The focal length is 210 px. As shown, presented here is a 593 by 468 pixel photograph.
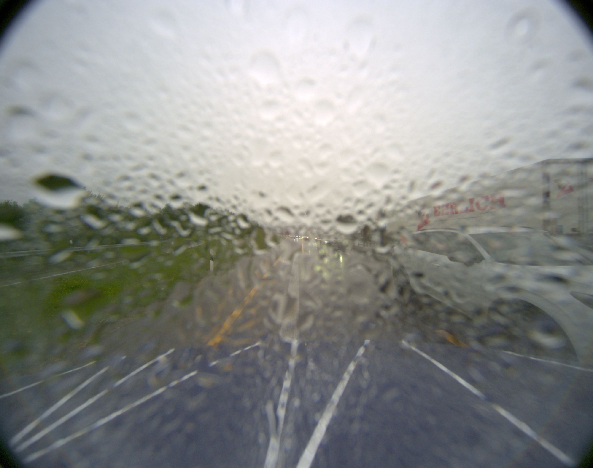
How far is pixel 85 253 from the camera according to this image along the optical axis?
21083mm

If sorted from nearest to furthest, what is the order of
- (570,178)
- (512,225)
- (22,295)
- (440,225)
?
(22,295), (570,178), (512,225), (440,225)

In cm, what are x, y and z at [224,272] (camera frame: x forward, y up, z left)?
(959, -164, 337)

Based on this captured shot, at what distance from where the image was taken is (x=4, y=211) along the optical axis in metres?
17.3

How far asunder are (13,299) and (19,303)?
0.32 metres

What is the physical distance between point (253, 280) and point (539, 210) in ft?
35.2

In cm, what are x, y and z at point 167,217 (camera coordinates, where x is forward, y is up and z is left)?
(7571, 699, 4719)

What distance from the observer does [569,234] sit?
681 centimetres

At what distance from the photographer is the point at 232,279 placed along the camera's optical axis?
814 cm

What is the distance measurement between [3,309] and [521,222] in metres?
16.6

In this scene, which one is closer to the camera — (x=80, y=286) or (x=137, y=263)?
(x=80, y=286)

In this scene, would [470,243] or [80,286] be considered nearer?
[470,243]

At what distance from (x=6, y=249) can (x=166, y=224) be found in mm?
64573

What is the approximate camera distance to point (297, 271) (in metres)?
9.57

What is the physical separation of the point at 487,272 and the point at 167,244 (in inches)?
1644

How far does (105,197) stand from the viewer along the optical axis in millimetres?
26854

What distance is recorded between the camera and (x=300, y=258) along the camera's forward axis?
1437 cm

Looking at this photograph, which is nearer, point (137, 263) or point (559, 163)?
point (559, 163)

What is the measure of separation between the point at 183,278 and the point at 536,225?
1312 centimetres

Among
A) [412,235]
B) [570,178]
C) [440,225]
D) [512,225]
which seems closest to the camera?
[570,178]

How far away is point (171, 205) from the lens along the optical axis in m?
77.7

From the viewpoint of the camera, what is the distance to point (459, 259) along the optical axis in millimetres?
4346

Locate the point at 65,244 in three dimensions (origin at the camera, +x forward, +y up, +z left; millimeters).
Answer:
(19567, -794, 21832)
